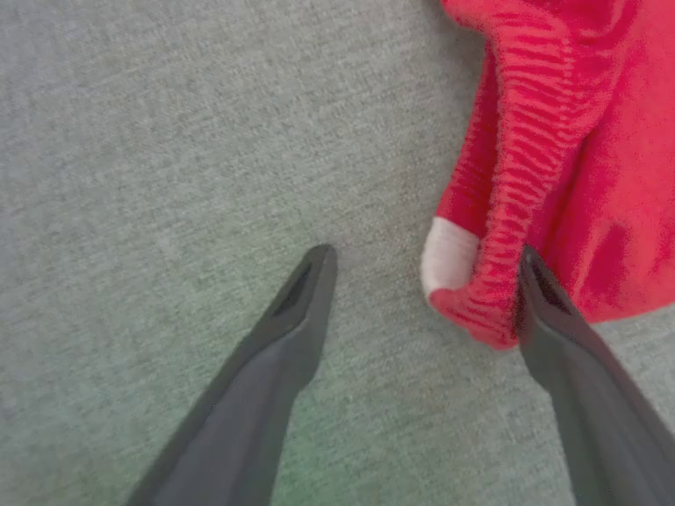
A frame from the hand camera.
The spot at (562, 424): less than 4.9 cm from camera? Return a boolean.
false
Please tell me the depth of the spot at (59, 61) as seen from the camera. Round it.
The depth is 12 cm.
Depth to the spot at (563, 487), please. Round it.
Roughly 9 cm.
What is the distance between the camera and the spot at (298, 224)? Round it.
Approximately 11 cm.
